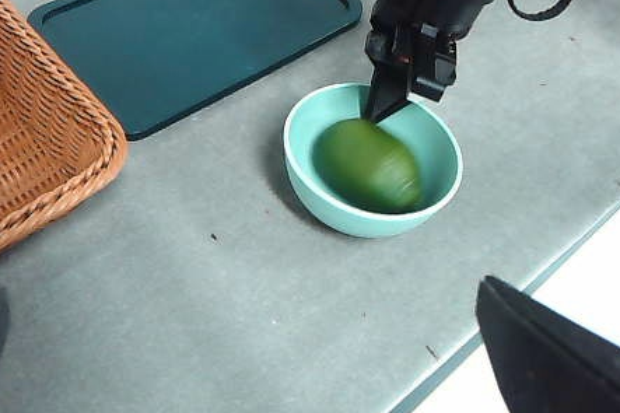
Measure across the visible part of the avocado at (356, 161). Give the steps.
Real span ≈ 7.9 cm
Edges: (318, 140), (420, 196)
Span in the image = sqrt((420 - 318)^2 + (196 - 140)^2) = 116 px
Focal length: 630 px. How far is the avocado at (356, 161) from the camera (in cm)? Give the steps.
Depth = focal length * real span / span in the image = 630 * 7.9 / 116 = 42.9 cm
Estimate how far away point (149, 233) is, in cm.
43.7
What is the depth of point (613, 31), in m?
0.601
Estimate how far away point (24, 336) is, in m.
0.388
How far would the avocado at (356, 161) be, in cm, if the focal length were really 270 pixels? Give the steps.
Depth = focal length * real span / span in the image = 270 * 7.9 / 116 = 18.4 cm
